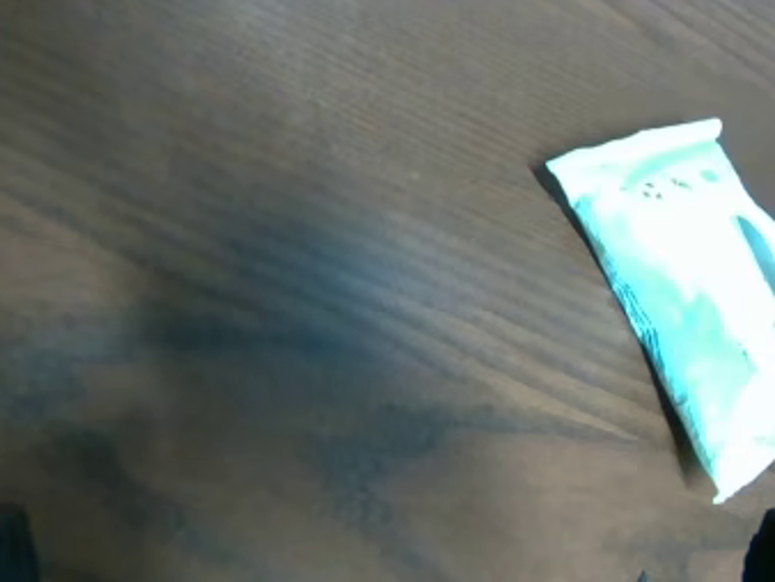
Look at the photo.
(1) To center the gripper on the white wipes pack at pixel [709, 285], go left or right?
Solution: The answer is right.
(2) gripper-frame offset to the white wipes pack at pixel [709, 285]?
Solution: It's 10.4 centimeters right, 3.2 centimeters down and 14.2 centimeters forward.
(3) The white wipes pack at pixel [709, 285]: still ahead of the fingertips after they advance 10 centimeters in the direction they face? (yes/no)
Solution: yes
